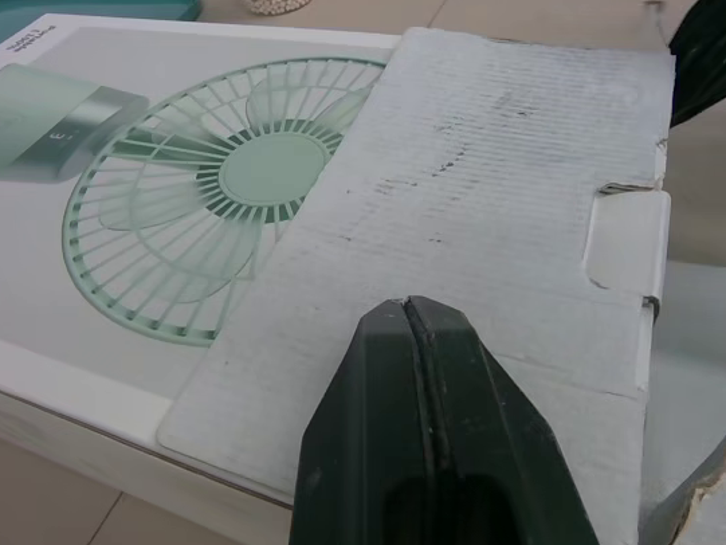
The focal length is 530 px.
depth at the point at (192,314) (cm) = 12.4
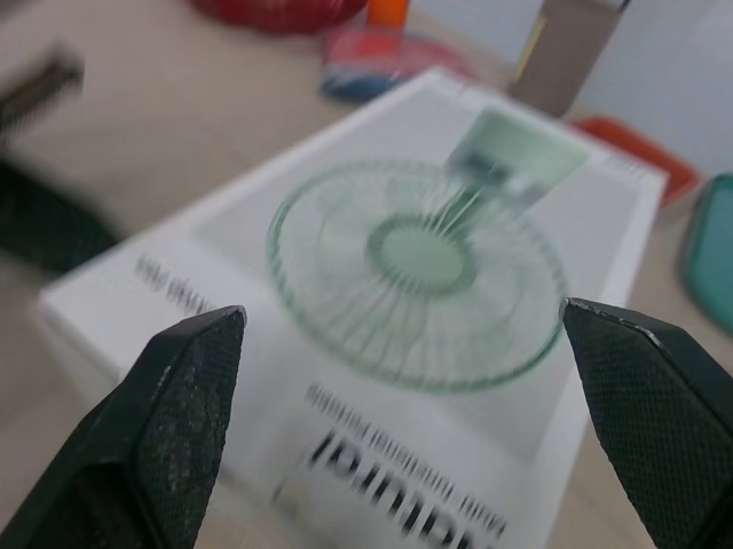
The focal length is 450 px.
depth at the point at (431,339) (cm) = 14.0
